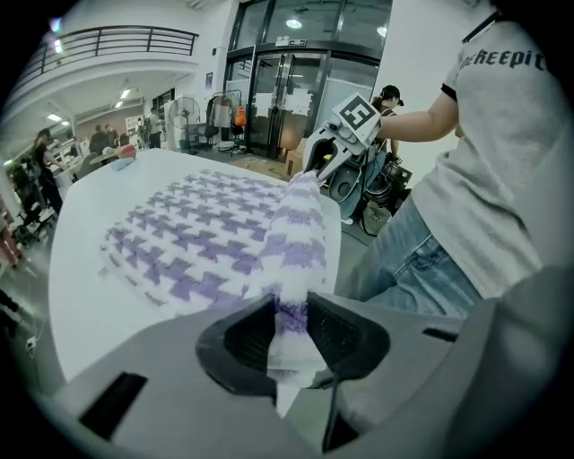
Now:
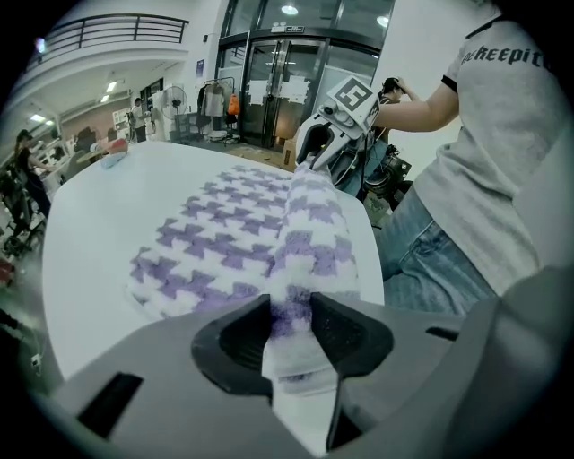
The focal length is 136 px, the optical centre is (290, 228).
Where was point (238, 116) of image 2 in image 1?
[244, 127]
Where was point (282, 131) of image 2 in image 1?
[288, 143]
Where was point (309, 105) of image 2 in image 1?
[312, 117]
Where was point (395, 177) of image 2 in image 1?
[395, 185]
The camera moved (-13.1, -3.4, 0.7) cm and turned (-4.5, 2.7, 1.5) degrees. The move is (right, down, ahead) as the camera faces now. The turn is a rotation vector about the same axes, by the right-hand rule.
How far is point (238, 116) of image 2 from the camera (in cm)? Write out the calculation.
In image 1: (244, 127)
Lens distortion: too large to triangulate
Depth by eye ≈ 387.8 cm
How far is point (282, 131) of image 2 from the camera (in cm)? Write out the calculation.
In image 1: (288, 143)
Lens distortion: too large to triangulate
Depth by eye ≈ 392.5 cm
